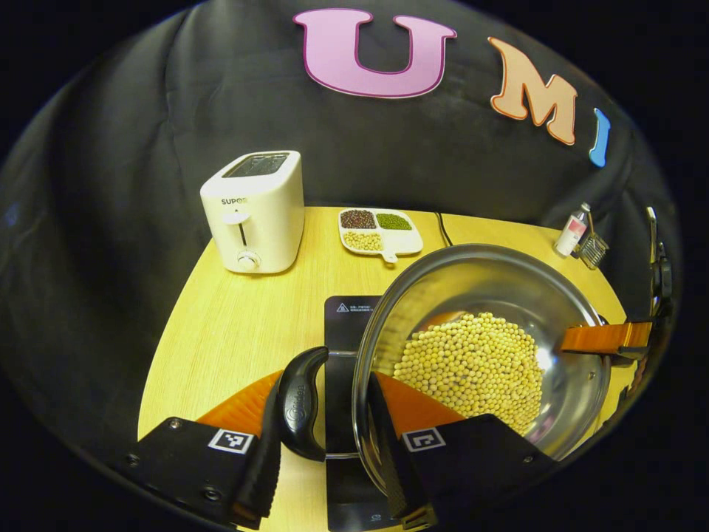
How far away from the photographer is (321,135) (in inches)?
15.44

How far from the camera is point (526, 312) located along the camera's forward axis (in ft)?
0.723

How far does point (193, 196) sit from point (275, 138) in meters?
0.236

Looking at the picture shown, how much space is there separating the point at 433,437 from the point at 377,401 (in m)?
0.043

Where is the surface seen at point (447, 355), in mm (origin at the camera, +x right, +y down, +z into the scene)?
(88, 91, 191)

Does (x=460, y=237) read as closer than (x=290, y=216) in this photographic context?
No

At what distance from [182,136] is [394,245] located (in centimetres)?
50.2

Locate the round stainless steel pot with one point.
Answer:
[563, 311]

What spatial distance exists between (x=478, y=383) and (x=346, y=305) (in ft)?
0.559

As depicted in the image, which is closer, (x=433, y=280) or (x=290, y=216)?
(x=433, y=280)

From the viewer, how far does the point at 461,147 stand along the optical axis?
412 millimetres

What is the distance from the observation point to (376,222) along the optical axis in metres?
0.450

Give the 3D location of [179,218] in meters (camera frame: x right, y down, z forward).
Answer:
(-0.382, -0.125, 0.407)

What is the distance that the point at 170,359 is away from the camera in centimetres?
20.4

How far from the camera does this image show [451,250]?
0.635 ft

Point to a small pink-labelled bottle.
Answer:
[571,230]

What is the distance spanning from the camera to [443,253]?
0.190 metres

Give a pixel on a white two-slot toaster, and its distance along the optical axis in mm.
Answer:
(254,212), 264 mm

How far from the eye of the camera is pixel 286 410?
0.096 m

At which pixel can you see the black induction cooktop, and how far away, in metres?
(349, 307), 0.256 metres
